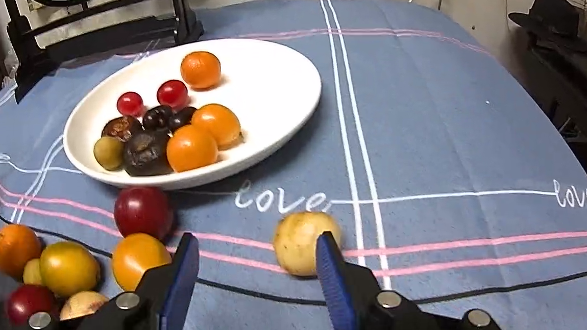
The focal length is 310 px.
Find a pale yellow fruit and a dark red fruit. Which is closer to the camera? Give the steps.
Pale yellow fruit: pixel (299, 232), depth ≈ 16.0 cm
Dark red fruit: pixel (171, 94), depth ≈ 30.1 cm
Depths: 16.0 < 30.1
Closer to the camera: pale yellow fruit
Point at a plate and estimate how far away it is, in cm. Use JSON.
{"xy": [270, 84], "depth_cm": 31.9}
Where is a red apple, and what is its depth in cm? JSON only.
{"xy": [140, 209], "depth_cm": 18.4}
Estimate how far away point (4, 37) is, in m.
1.128
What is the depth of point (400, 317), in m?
0.067
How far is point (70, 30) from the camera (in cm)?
112.5
